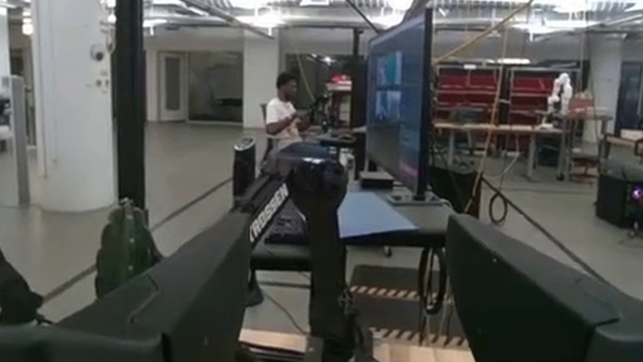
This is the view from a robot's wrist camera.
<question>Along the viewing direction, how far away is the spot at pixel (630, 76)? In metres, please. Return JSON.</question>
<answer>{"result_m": 5.70}</answer>
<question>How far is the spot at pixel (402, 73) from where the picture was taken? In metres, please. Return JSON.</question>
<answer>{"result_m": 1.33}</answer>
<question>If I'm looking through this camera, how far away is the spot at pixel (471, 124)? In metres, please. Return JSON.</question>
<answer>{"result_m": 5.73}</answer>
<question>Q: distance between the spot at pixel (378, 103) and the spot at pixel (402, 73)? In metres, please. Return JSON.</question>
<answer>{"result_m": 0.23}</answer>
